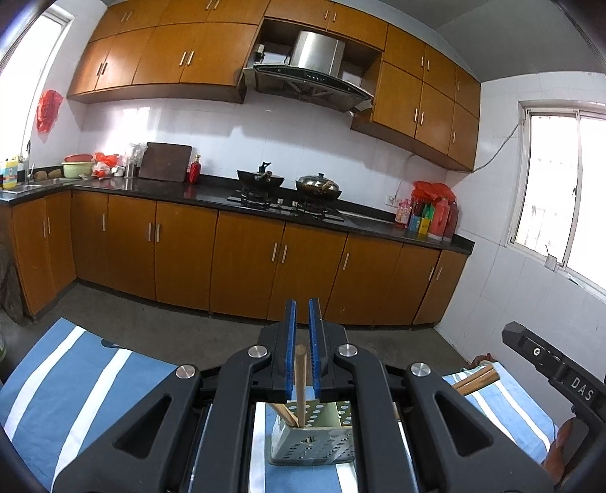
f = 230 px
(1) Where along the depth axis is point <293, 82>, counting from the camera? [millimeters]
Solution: I'd say 1258 mm.
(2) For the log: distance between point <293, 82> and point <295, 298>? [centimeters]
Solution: Close to 140.9 cm.
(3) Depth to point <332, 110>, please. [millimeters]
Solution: Estimated at 1648 mm.
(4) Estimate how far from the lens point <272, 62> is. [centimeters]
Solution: Close to 142.6 cm.
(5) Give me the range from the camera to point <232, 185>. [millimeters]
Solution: 1678 mm or so.
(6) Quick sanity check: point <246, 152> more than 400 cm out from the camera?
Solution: No
